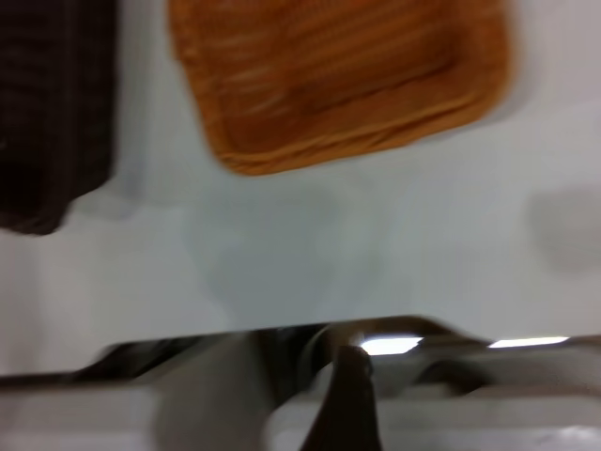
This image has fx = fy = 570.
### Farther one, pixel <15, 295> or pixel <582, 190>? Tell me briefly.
Pixel <15, 295>.

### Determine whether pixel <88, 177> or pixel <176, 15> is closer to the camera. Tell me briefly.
pixel <176, 15>

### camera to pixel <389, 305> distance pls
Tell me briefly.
Pixel <389, 305> sits about 43.6 centimeters away.

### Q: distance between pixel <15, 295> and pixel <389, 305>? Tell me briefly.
Straight line: 42.8 centimeters.

